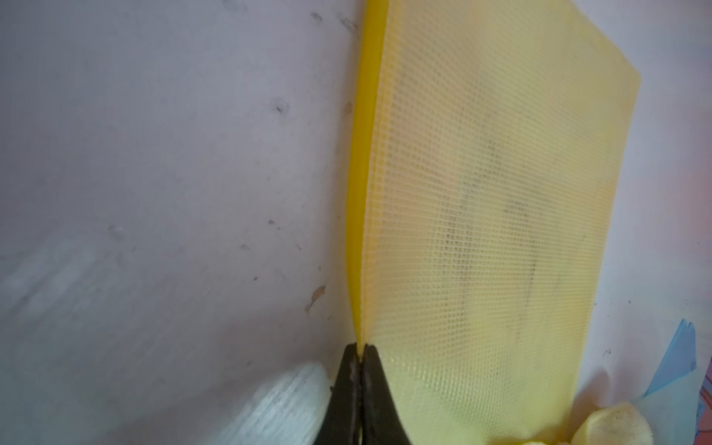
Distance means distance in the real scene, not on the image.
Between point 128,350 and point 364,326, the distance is 0.08 m.
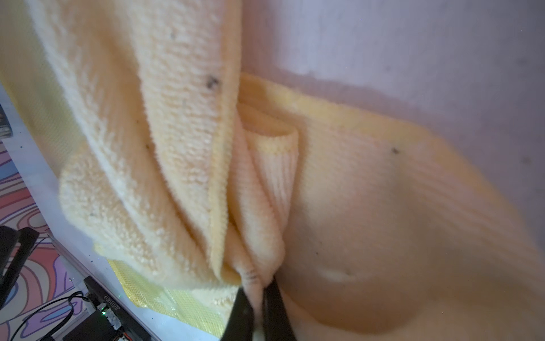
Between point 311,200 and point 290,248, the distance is 0.03 m.
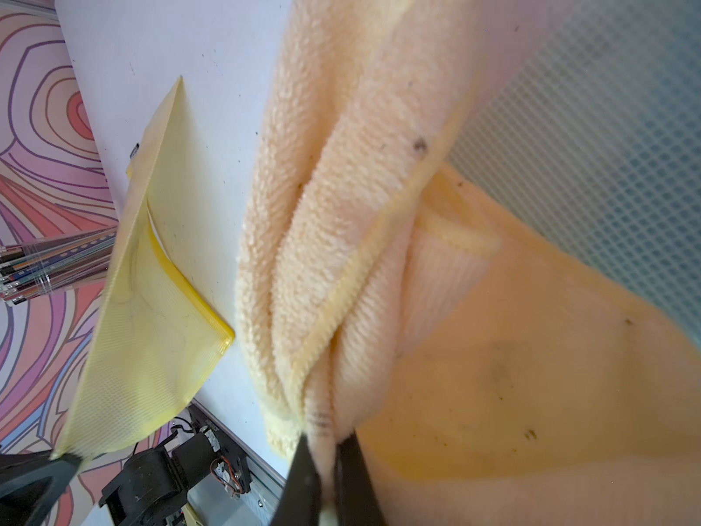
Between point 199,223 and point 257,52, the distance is 0.20 m.
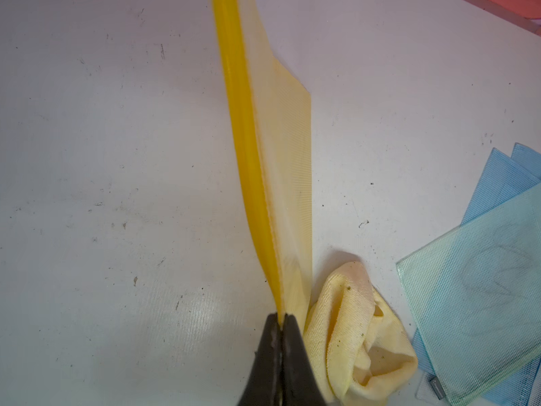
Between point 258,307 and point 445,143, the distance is 0.36 m.
